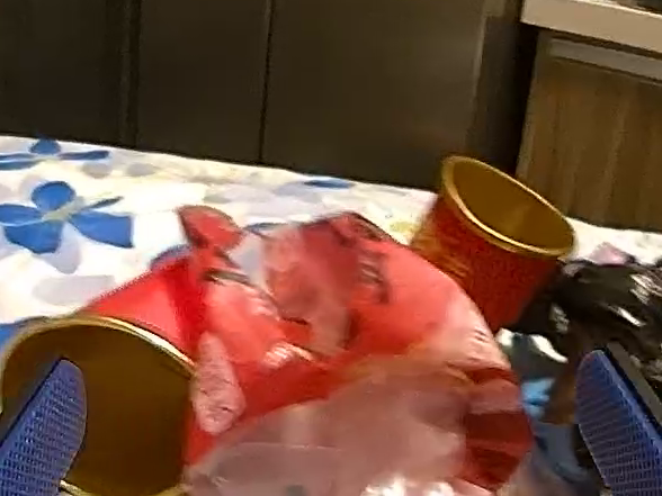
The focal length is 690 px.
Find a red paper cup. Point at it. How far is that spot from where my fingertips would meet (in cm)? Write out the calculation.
Where the fingertips would meet: pixel (331, 356), depth ≈ 13.1 cm
Red paper cup: pixel (486, 230), depth ≈ 22.2 cm
Ahead = object depth - fingertip depth = 22.2 - 13.1 = 9.1 cm
Right of the fingertips ≈ 5.1 cm
Down from the fingertips ≈ -1.8 cm
Total distance = √(ahead² + right² + down²) = √(9.1² + 5.1² + (-1.8)²) = 10.6 cm
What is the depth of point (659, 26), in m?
0.841
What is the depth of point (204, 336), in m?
0.167
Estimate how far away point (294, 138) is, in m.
1.094
